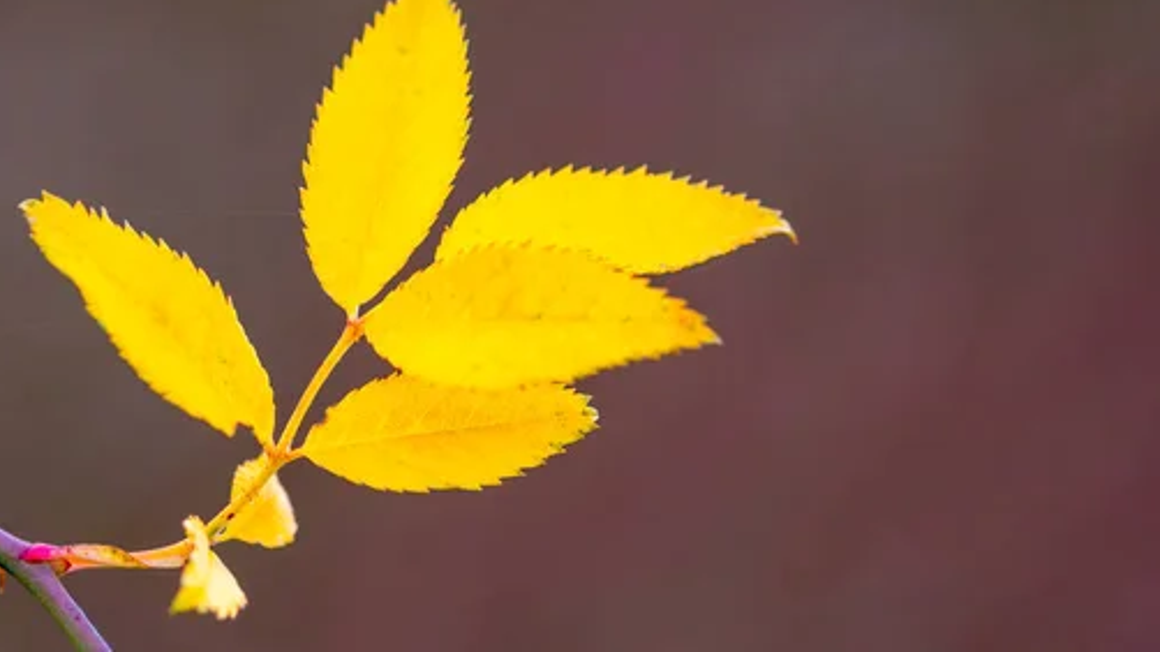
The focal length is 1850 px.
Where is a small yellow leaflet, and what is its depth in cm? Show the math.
Pixel: (528, 320)
Opposite edges: (366, 320), (699, 315)
Apparent span = sqrt((699 - 366)^2 + (320 - 315)^2) = 333 px
True span ≈ 2.5 cm
Distance from the camera = focal length * true span / apparent span = 1850 * 2.5 / 333 = 13.9 cm
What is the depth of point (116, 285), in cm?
14.6
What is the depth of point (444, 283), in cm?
14.3
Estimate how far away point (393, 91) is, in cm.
14.5
